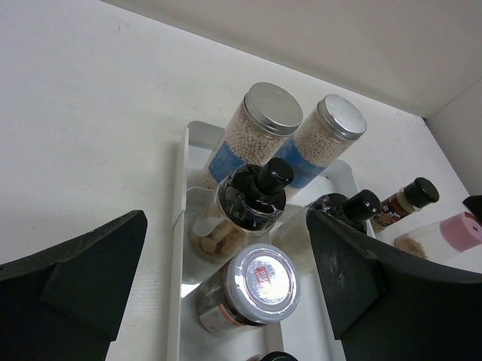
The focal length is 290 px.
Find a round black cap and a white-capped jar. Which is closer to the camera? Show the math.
Round black cap: at (420, 192), depth ≈ 39.5 cm
White-capped jar: at (251, 293), depth ≈ 21.7 cm
Compare the depths: 21.7 < 39.5
Closer to the camera: white-capped jar
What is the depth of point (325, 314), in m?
0.343
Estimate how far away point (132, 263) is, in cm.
13.2
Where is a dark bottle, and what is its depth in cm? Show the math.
Pixel: (246, 204)
Edge pixels: (218, 186), (268, 231)
Apparent span = √((268 − 218)² + (231 − 186)²) = 67 px
Real span ≈ 5.9 cm
Depth = focal length × real span ÷ apparent span = 290 × 5.9 ÷ 67 = 25.5 cm
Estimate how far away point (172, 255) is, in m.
0.308
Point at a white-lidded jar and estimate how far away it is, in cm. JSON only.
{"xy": [335, 124], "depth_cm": 30.2}
